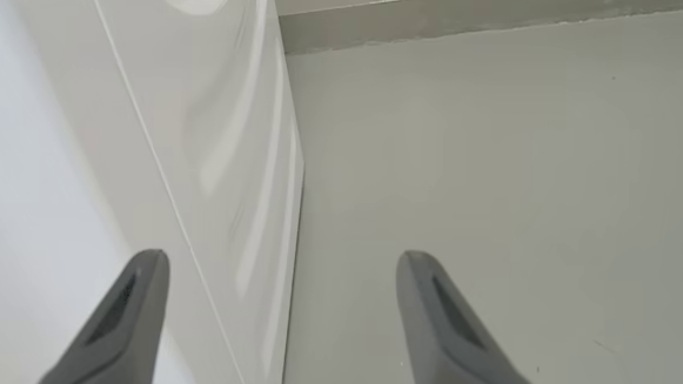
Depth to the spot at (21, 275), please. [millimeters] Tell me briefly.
Approximately 236 mm.
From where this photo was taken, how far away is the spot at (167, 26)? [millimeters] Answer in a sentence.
It's 291 mm away.
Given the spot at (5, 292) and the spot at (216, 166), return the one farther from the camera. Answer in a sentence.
It would be the spot at (216, 166).
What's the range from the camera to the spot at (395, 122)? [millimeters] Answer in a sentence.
The depth is 855 mm.
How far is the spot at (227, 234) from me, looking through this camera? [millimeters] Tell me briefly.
Looks like 373 mm.
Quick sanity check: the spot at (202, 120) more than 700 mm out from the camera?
No
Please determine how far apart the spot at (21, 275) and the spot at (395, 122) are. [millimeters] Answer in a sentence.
It's about 670 mm.
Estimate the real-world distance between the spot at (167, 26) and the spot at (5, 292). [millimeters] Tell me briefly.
About 153 mm, straight-line.
